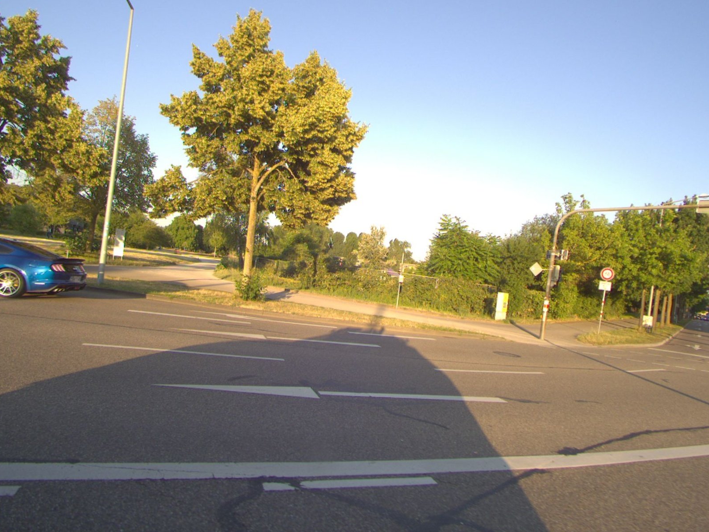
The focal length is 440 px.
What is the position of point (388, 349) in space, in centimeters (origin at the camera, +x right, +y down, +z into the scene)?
(82, 193, 1041)

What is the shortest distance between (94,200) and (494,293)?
76.7 feet

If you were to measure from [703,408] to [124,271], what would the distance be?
2288 cm

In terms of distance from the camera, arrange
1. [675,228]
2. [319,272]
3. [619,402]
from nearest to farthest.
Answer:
1. [619,402]
2. [319,272]
3. [675,228]

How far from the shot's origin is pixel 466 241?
28123mm

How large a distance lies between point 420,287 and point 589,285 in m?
18.6

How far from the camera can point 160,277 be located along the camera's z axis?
21737 millimetres

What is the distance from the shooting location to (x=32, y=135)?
1579cm

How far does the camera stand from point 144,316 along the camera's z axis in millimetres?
10398

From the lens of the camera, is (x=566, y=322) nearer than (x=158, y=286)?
No

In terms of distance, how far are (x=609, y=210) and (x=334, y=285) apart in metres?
16.6

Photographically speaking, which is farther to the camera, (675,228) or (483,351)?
(675,228)

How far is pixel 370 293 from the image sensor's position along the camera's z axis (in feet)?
89.3

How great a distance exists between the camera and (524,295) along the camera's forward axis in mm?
29080

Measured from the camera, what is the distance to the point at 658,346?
77.2 feet

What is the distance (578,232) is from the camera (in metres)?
30.1

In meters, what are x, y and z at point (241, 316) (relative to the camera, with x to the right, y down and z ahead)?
(-3.41, 1.46, 13.16)

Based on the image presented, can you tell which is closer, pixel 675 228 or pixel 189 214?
pixel 189 214

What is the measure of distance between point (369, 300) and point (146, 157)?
15.1 meters

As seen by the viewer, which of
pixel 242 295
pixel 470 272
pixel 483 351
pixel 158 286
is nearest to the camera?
pixel 483 351

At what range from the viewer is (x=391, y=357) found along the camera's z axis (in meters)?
9.33

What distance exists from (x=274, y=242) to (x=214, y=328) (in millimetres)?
39554

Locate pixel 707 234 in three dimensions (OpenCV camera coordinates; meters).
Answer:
(27.59, -2.33, 33.97)
